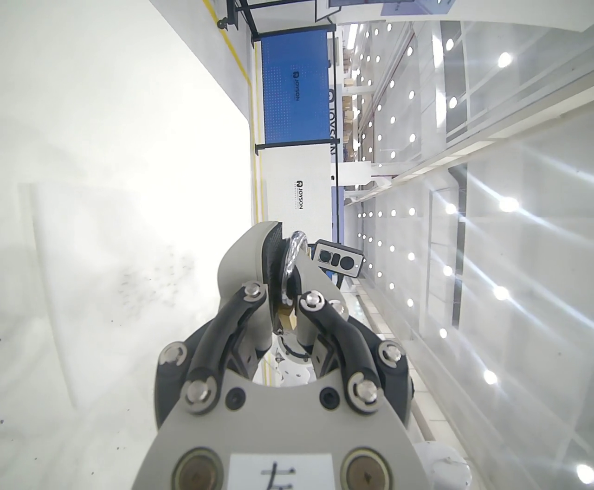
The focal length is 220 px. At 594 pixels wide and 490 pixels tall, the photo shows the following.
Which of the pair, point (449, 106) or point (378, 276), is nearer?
point (449, 106)

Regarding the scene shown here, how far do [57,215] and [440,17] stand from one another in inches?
168.15

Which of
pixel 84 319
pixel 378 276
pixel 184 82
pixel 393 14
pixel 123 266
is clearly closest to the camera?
pixel 84 319

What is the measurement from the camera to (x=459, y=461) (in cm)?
44.3

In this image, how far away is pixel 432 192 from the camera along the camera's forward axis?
5.957 meters

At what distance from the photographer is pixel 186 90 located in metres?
0.337

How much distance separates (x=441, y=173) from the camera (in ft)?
18.673

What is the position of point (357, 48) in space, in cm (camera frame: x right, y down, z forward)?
(224.6, -641.2, 692.6)

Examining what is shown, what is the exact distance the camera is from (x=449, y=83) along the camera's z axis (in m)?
5.047

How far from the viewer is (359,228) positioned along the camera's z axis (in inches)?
330.47

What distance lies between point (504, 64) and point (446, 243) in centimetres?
395.9

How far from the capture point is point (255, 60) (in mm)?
2912

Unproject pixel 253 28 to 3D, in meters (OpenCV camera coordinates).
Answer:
(-0.467, -2.809, 2.724)

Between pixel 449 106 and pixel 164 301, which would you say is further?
pixel 449 106

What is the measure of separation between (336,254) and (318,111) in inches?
126.06

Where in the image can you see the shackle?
[293,252]

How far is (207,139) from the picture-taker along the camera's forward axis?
16.14 inches

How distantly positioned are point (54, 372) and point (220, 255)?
0.329m
